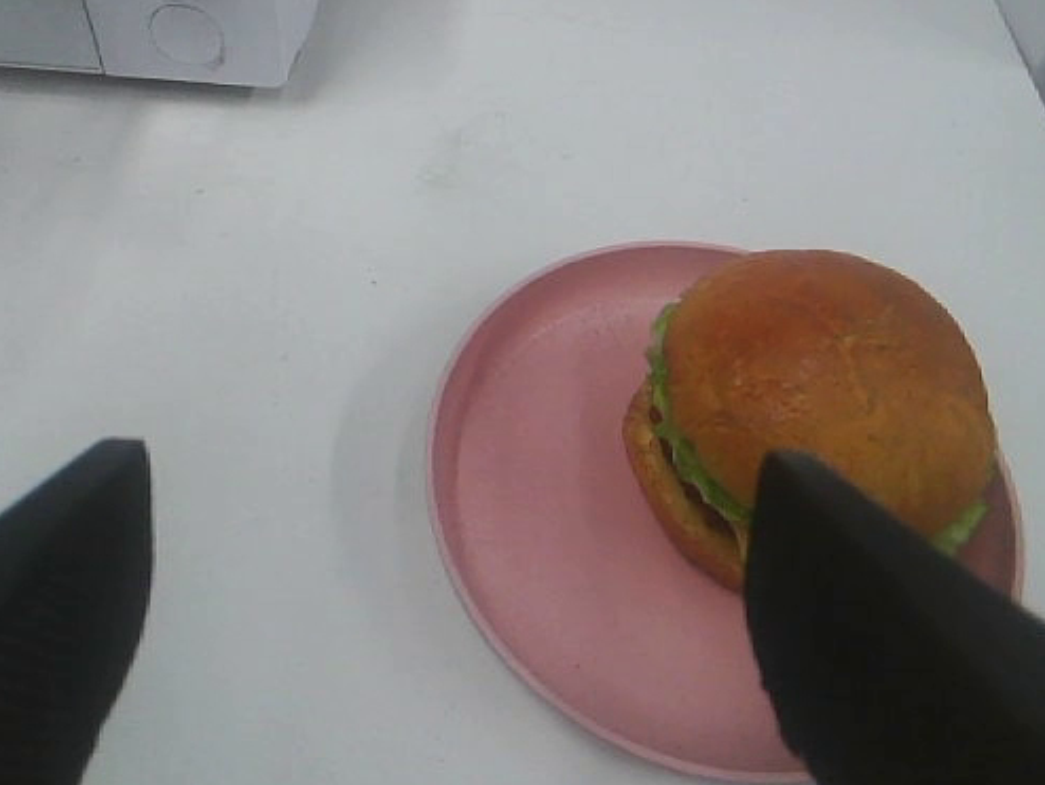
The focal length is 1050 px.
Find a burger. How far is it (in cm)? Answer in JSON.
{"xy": [815, 390], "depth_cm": 30.0}
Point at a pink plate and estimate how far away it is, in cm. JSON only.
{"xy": [546, 477], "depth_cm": 38.4}
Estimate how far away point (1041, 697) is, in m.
0.07
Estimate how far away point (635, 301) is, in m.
0.43
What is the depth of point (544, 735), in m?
0.33
